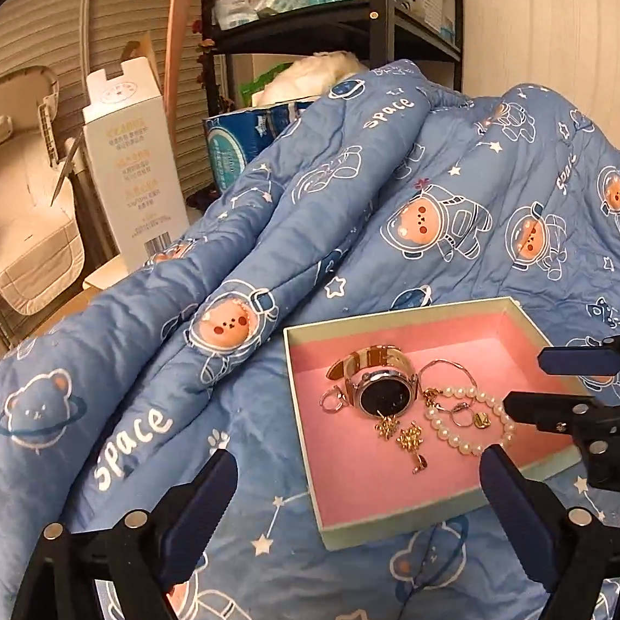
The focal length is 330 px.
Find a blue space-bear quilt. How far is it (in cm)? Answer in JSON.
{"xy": [467, 202], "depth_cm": 28.9}
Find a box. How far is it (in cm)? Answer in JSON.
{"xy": [367, 495], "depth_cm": 20.1}
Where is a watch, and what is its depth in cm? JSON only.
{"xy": [386, 392], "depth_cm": 22.9}
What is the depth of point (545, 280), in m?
0.349
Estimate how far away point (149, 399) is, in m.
0.195
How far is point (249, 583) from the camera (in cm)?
14.9
